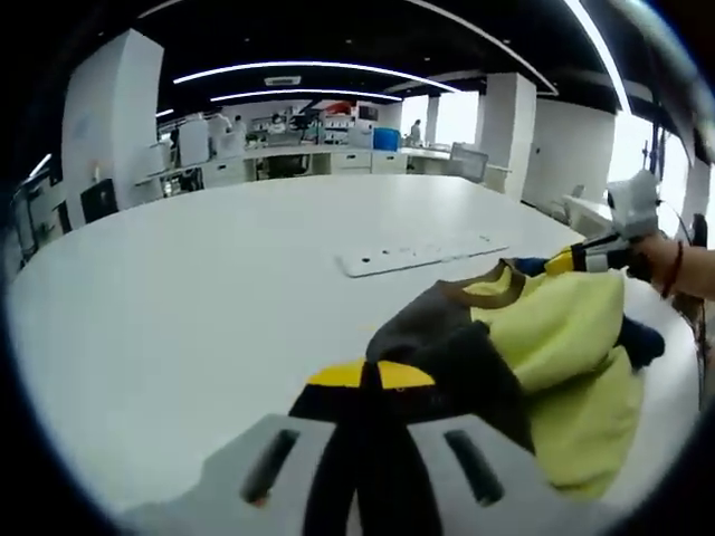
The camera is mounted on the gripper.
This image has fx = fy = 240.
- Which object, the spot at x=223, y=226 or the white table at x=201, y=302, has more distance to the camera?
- the spot at x=223, y=226
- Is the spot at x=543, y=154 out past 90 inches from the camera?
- yep
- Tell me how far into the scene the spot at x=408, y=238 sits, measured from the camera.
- approximately 14.4 inches
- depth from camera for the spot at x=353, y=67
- approximately 143.4 inches
